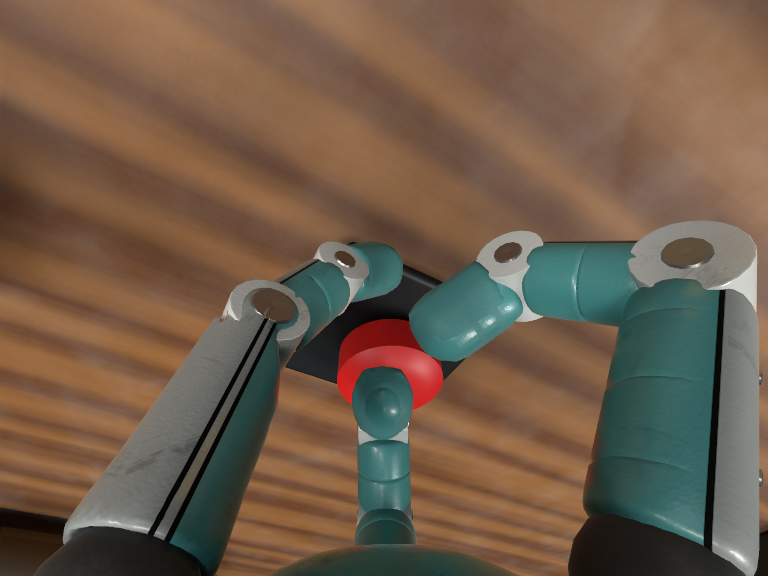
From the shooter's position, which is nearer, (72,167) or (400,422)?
(400,422)

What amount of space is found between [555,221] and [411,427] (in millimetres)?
185

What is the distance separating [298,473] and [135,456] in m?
0.317

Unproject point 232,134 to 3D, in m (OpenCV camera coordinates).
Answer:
(-0.063, -0.063, 0.162)

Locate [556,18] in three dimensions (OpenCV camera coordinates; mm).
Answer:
(62, -96, 140)

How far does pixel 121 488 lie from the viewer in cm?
4.9

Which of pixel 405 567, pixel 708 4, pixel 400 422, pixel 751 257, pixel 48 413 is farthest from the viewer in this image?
pixel 48 413

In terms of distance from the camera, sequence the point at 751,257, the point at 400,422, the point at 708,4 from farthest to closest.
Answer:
the point at 708,4
the point at 400,422
the point at 751,257

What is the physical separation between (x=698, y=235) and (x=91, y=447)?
391 mm

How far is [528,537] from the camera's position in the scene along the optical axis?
0.434 meters

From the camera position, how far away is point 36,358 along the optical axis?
0.241m

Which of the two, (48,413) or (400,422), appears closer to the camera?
(400,422)

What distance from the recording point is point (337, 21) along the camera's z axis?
0.455 ft

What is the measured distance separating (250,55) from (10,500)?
45.3 centimetres

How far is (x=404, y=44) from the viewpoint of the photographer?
0.470 feet

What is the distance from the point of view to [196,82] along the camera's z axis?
15.0 centimetres

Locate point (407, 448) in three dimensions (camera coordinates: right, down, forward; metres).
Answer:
(0.008, 0.053, 0.129)

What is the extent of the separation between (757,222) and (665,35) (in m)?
0.112

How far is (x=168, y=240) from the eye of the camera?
0.192 metres

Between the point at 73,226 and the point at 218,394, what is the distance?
0.179 m

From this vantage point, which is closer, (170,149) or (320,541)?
(170,149)

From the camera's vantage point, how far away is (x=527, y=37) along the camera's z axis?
0.143 m

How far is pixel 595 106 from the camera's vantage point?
15.8 centimetres
